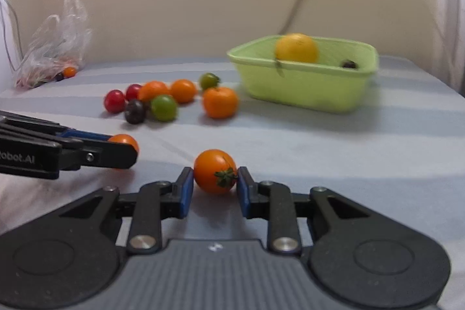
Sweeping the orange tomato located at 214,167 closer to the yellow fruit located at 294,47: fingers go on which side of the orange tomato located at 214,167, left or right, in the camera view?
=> left
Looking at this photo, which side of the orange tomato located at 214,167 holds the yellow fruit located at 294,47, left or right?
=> right
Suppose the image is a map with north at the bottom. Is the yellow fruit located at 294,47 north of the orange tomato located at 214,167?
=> no
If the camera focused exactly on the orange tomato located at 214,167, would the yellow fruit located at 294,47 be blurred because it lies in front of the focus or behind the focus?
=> behind the focus
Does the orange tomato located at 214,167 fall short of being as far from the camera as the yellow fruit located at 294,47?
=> yes
